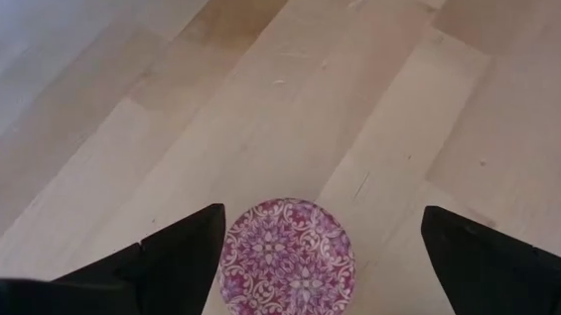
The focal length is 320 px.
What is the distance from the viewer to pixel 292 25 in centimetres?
22.3

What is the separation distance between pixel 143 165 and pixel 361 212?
0.134 m

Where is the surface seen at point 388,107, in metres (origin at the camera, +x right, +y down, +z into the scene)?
(0.069, -0.032, 0.202)

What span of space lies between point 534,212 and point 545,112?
6.6 centimetres

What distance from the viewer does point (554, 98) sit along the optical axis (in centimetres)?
19.8

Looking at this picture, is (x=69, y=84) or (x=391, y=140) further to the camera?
(x=69, y=84)

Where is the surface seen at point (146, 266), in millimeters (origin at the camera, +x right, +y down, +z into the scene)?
(-26, 22, 64)

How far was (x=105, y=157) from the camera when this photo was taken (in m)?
0.202

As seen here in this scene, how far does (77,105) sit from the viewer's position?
0.213 metres

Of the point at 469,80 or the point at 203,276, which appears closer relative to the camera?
the point at 203,276

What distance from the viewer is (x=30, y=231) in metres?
0.191

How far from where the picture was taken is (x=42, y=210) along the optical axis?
19.5cm

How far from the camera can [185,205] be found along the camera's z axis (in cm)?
19.1

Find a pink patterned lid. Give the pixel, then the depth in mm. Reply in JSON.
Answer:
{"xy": [285, 268], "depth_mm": 143}

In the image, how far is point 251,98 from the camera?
0.208 meters

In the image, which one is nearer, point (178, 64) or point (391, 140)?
point (391, 140)

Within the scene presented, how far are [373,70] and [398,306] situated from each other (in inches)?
5.67

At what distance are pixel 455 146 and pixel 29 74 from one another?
282 mm
